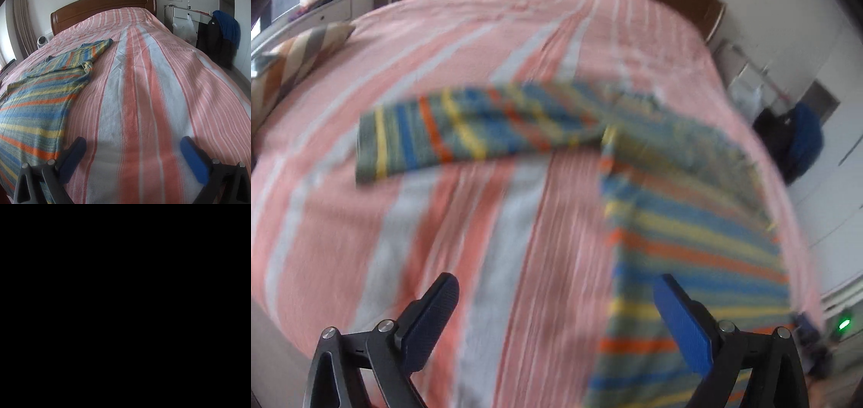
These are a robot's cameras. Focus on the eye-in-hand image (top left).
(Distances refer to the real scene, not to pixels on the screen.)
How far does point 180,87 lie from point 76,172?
0.154 metres

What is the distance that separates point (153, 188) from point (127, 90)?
119mm

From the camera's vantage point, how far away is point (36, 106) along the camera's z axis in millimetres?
155

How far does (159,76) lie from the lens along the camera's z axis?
16.0cm

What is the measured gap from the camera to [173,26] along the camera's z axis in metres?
1.144

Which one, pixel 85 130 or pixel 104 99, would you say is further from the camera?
pixel 104 99

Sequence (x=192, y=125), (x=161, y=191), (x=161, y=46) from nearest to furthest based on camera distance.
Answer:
(x=161, y=191), (x=192, y=125), (x=161, y=46)

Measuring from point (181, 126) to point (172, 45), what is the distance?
23.2 cm

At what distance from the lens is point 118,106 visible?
5.15 inches

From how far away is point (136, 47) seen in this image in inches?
10.31

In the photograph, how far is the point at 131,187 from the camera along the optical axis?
66 mm

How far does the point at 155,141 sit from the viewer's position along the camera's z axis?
9.2 cm

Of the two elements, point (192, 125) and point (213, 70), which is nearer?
point (192, 125)

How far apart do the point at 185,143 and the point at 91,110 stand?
110mm

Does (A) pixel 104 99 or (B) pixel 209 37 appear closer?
(A) pixel 104 99

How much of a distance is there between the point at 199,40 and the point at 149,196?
1907 millimetres

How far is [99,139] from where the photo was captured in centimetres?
10.3

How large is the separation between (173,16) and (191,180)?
1687 millimetres

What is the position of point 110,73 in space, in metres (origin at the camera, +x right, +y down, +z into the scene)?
(-0.026, -0.051, 0.192)

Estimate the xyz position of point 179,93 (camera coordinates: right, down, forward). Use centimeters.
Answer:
(6.7, -1.1, 12.8)

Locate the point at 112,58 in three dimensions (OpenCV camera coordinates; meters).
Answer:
(-0.031, -0.098, 0.239)

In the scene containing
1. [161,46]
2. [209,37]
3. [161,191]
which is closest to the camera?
[161,191]

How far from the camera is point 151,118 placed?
111 mm
